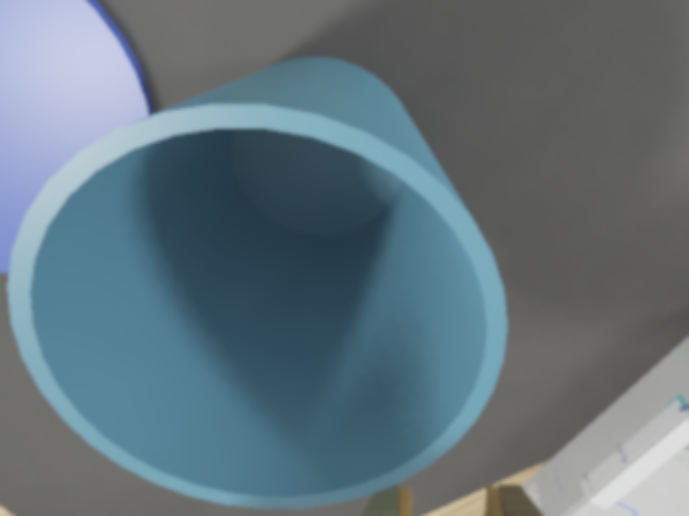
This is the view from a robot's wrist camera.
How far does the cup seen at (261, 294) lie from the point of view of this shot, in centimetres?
15 cm.
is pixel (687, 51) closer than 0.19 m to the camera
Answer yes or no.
Yes.
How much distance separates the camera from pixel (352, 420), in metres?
0.12 m.
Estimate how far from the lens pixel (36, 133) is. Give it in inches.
7 in.
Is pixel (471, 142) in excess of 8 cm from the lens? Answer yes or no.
Yes.
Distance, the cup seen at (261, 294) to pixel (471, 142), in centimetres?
7 cm.
